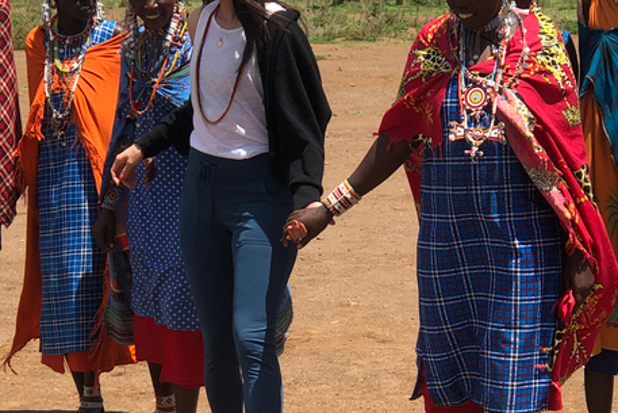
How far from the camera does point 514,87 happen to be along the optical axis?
3.95m

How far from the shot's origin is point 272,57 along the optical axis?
4271 mm

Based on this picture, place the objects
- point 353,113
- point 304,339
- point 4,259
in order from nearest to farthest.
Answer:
point 304,339 → point 4,259 → point 353,113

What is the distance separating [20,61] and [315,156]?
1499 centimetres

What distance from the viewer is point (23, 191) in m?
5.90

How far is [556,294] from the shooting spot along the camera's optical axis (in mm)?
4008

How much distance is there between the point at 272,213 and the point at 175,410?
1.55m

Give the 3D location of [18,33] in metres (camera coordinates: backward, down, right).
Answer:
(-21.07, -2.86, -4.80)

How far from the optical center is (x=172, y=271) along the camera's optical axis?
516cm

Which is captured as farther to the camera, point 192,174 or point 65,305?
point 65,305

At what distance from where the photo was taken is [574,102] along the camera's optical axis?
4.04 meters

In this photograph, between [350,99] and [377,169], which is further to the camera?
[350,99]

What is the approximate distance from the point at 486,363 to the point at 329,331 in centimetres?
353

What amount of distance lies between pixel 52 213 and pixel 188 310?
0.91m

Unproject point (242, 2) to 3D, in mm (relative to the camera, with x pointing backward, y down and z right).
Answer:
(-4260, -681, -221)

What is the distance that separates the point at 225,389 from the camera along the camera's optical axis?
454cm

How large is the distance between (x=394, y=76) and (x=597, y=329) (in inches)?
560

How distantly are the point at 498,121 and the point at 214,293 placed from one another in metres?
1.19

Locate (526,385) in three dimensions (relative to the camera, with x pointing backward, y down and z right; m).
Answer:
(-3.96, 0.56, 0.68)

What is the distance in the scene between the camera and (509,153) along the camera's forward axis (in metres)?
3.94

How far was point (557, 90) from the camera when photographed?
3991mm

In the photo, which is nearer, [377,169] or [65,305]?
[377,169]

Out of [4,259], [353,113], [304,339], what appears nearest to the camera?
[304,339]
